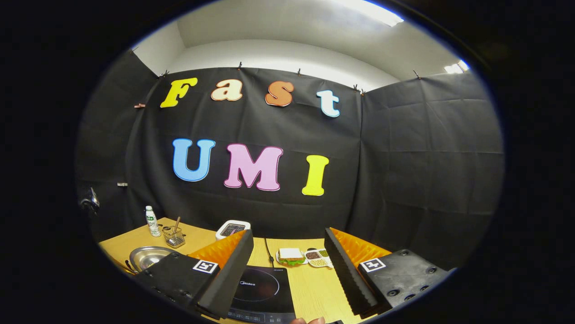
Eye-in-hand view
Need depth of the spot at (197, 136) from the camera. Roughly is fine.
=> 882 mm
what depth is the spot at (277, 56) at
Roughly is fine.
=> 1137 mm
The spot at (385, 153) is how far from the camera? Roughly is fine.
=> 918 mm
